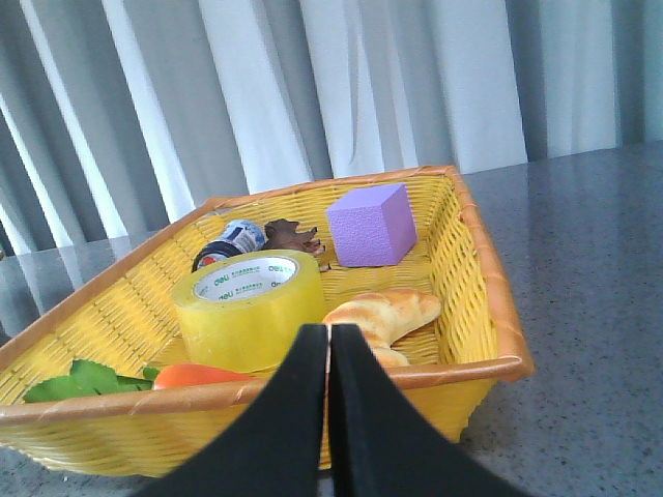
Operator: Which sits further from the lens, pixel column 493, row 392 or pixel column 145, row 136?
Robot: pixel column 145, row 136
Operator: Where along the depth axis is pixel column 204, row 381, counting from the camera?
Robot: approx. 26.7 centimeters
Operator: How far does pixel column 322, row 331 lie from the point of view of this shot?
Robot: approx. 10.7 centimeters
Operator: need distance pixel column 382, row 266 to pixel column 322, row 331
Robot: approx. 37.1 centimeters
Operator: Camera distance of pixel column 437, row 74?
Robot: approx. 73.7 centimeters
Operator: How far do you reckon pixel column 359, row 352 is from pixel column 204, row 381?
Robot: approx. 19.2 centimeters
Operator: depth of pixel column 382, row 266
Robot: approx. 47.5 centimeters
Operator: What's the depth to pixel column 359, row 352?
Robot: approx. 9.7 centimeters
